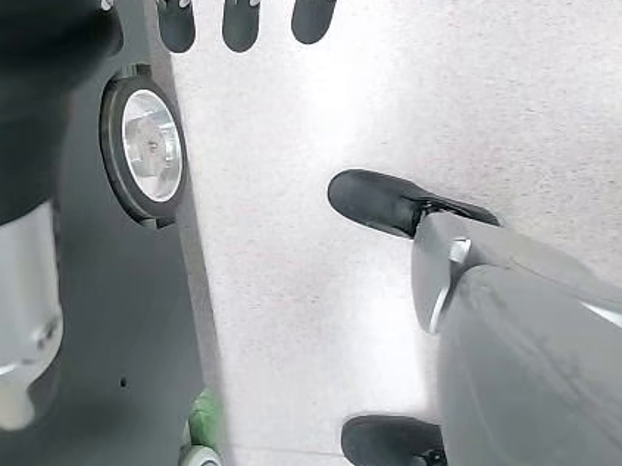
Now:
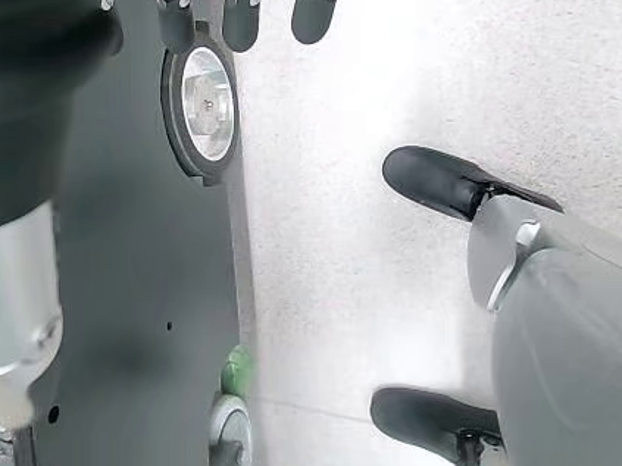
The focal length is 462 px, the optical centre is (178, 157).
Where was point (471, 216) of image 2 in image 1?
[412, 234]
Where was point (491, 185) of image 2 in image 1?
[428, 202]
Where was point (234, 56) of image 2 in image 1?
[180, 93]
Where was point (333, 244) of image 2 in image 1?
[289, 274]
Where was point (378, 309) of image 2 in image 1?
[339, 336]
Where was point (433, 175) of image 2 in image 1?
[374, 196]
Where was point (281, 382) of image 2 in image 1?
[252, 425]
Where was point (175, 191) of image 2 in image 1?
[123, 236]
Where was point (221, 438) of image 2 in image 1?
out of view
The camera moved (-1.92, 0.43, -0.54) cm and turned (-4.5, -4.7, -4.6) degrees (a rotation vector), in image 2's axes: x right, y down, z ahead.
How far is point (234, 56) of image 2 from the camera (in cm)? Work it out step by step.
Match in image 1: (180, 93)
Lens distortion: small
Corrected for the turn = (180, 93) rotated by (4.5, 4.7, 4.6) degrees = (225, 57)
Disparity in x = 225 - 234 = -9 px, too small to triangulate
Depth by eye ~ 66.1 cm
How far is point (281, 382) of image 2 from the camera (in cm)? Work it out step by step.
Match in image 1: (252, 425)
Lens distortion: small
Corrected for the turn = (252, 425) rotated by (4.5, 4.7, 4.6) degrees = (268, 388)
Disparity in x = 268 - 281 = -13 px
Pixels from centre = 268 - 178 = 90 px
Depth = (focal length * move right - pixels from centre * move ahead) / disparity = (462 * (-1.92) - 90 * (-0.54)) / (-13) = (-887.04 - (-48.6)) / (-13) = -838.44 / (-13) = 64.5 cm
